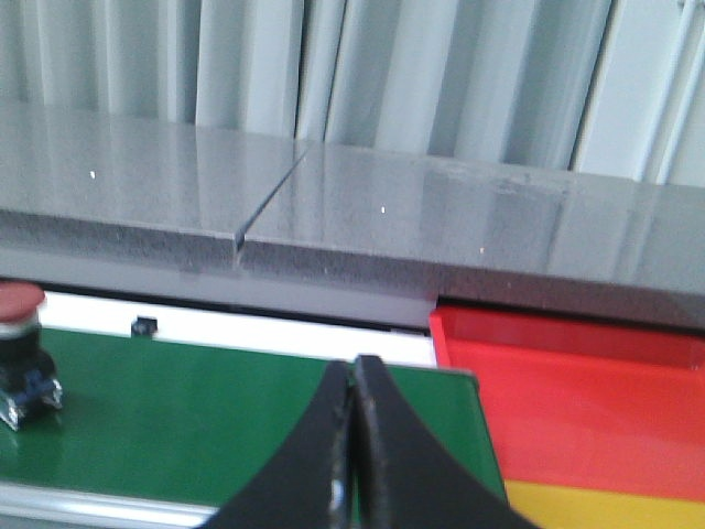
Length of the straight line joining the yellow tray @ (611, 508) and the red tray @ (584, 390)? Answer: 169 mm.
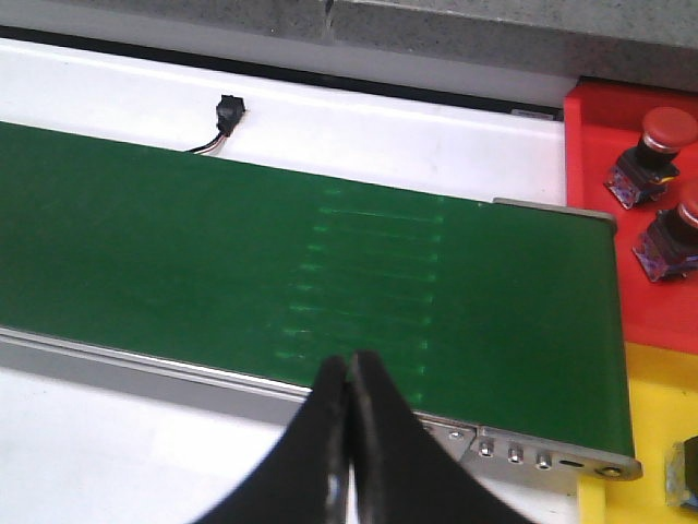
Length of the straight line joining the red tray @ (594, 143) and the green belt @ (274, 263)? Answer: 323 mm.
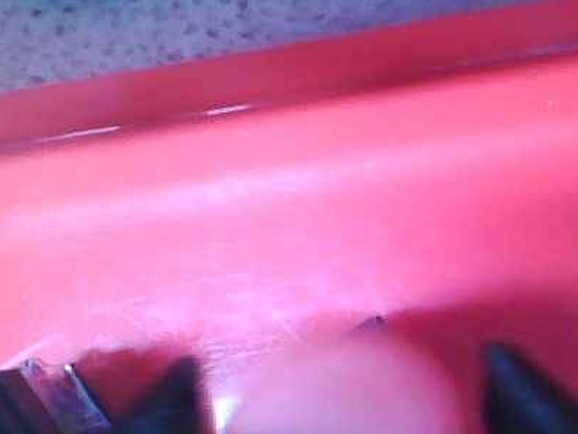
Length of the straight line joining the spot at pixel (300, 260) and the red tray @ (457, 201)? Answer: 42 mm.
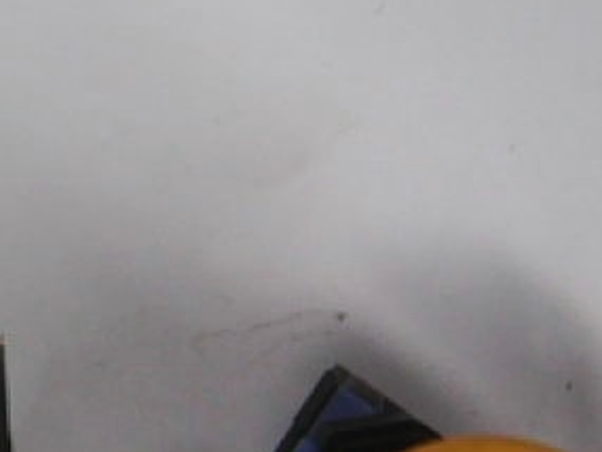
Length of the straight line joining the white table @ (510, 22) and the spot at pixel (440, 102)? Answer: 20 mm.
